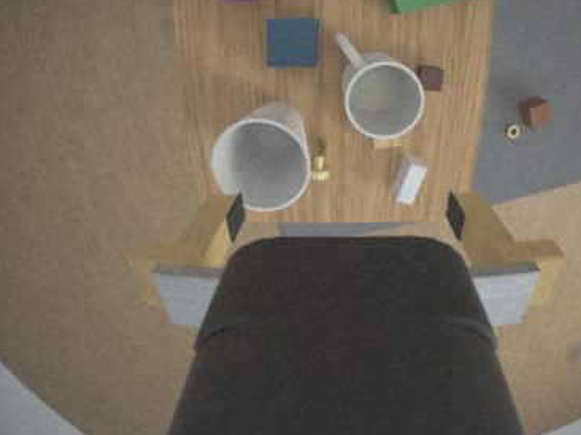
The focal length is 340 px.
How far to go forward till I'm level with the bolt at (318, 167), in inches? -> 9.6in
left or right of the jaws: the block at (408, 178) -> right
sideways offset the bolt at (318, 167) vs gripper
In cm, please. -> left 3.0cm
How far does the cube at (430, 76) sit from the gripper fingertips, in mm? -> 261mm
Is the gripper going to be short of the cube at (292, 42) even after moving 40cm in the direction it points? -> nope
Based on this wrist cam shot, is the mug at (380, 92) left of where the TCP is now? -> nope
